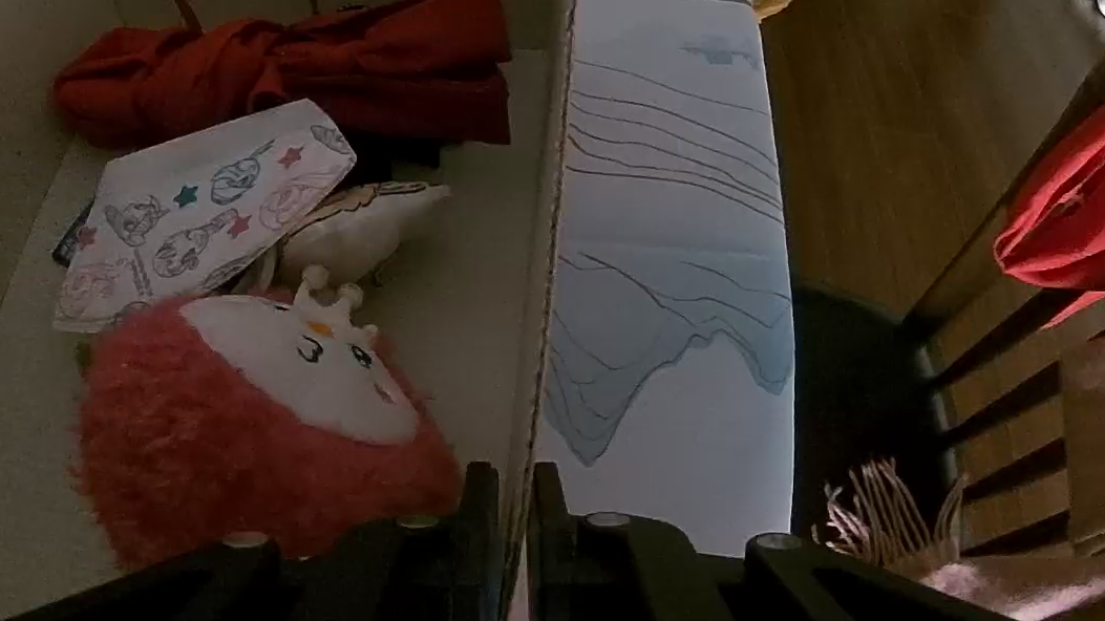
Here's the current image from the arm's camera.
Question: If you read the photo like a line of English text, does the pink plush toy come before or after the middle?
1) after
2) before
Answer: 2

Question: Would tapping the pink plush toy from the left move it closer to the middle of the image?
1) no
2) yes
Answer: 2

